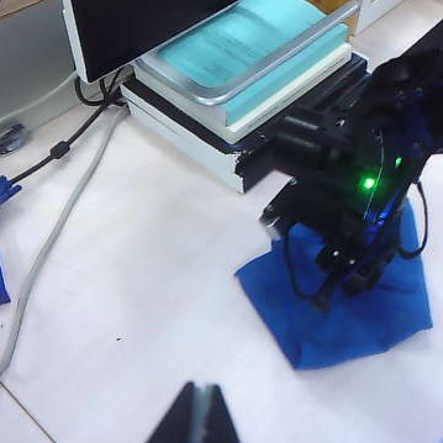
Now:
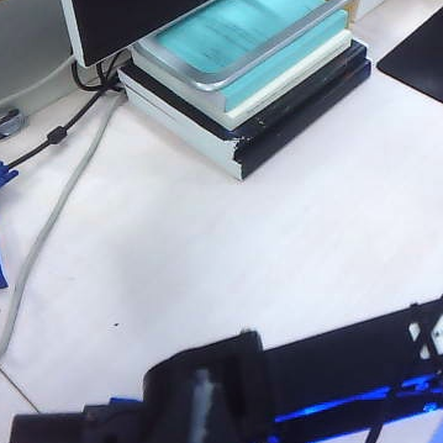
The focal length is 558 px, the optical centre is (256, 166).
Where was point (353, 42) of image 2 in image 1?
[353, 55]
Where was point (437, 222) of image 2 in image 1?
[439, 234]
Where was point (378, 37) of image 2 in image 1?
[378, 50]
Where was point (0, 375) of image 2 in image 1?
[3, 391]
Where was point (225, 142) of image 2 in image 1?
[226, 156]
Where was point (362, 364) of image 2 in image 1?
moved
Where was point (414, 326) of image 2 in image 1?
moved
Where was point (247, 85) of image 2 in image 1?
[248, 99]
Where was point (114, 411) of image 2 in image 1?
moved
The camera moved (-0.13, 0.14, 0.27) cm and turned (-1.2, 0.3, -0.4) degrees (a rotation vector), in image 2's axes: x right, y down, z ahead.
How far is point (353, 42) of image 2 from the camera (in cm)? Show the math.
Match in image 1: (353, 55)
Lens distortion: small
With the camera's turn undone = (353, 55) rotated by (1.2, -0.3, 0.4) degrees = (351, 44)
Shift in x = 351 - 353 = -2 px, too small to triangulate
Estimated depth ≈ 81.3 cm
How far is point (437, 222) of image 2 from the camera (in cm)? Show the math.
Match in image 1: (439, 234)
Lens distortion: small
With the camera's turn undone = (439, 234) rotated by (1.2, -0.3, 0.4) degrees = (435, 223)
Shift in x = 435 - 437 = -2 px, too small to triangulate
Estimated depth ≈ 66.7 cm
